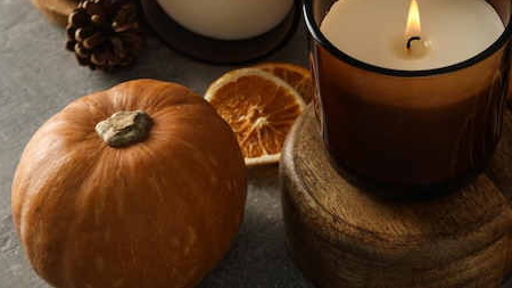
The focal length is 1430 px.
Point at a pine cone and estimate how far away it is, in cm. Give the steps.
Pixel: (105, 33)
Edges: (67, 18), (142, 48)
Apparent size = sqrt((142 - 67)**2 + (48 - 18)**2) = 81 px
Actual size ~ 3.9 cm
Depth = focal length * actual size / apparent size = 1430 * 3.9 / 81 = 68.9 cm
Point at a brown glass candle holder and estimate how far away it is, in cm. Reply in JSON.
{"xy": [422, 95], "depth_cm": 52.5}
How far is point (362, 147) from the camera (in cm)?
55.1
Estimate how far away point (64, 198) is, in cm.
55.7
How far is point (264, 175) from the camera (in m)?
0.646
